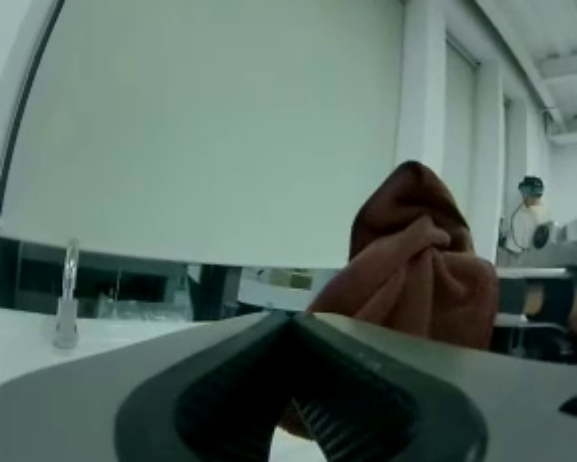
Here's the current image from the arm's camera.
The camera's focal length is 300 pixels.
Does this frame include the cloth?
yes
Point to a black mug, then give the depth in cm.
no black mug in this image
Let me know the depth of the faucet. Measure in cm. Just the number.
52.5
